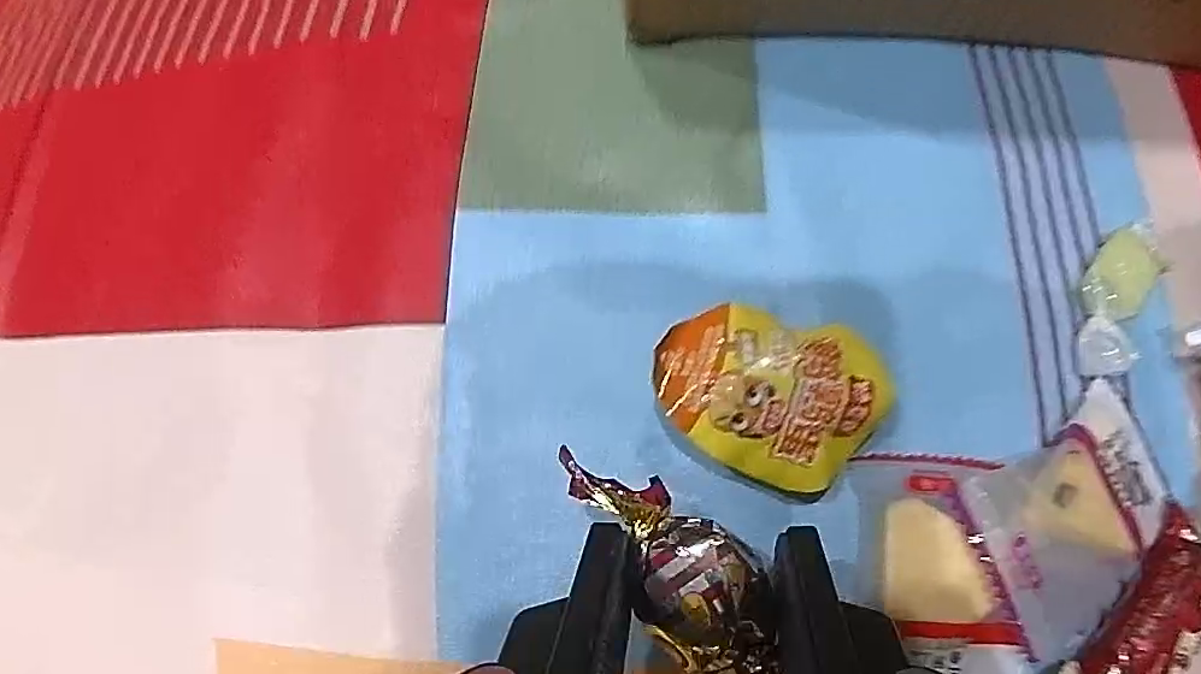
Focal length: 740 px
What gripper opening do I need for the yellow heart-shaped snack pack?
31 mm
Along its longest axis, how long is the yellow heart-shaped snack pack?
Somewhere around 46 mm.
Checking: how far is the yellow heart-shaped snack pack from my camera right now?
Estimated at 141 mm.
